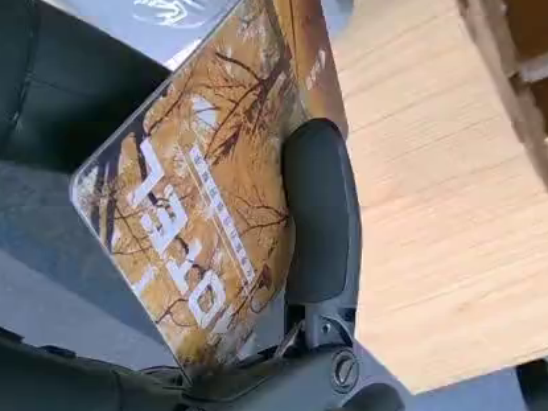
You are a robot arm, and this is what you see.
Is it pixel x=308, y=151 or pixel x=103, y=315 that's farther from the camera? pixel x=103, y=315
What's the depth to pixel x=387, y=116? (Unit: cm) 30.0cm
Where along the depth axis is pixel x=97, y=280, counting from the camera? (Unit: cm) 167.7cm
